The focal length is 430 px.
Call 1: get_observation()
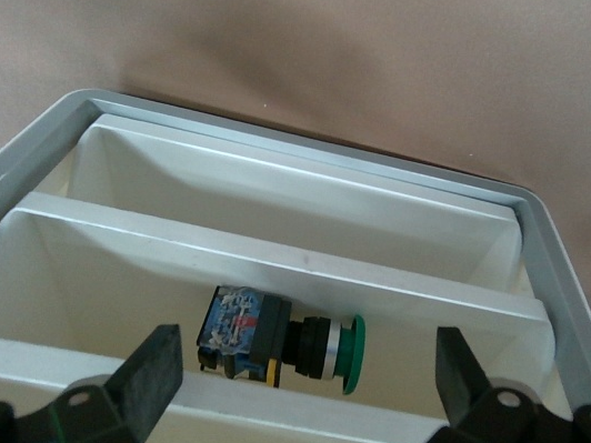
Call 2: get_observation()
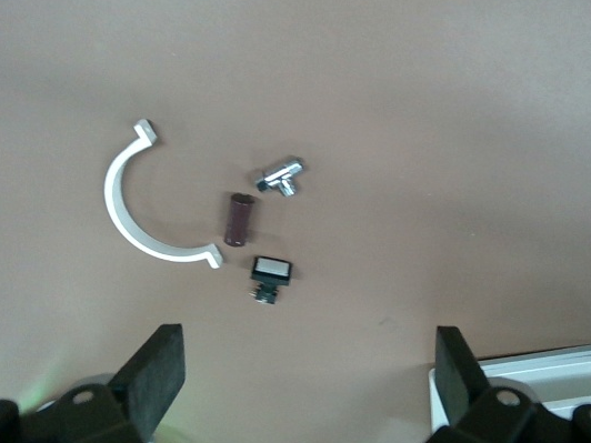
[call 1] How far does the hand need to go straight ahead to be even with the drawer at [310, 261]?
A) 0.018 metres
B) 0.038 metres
B
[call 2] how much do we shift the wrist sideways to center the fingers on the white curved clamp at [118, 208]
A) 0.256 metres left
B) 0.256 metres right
A
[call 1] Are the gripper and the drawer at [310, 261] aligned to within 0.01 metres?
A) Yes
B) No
B
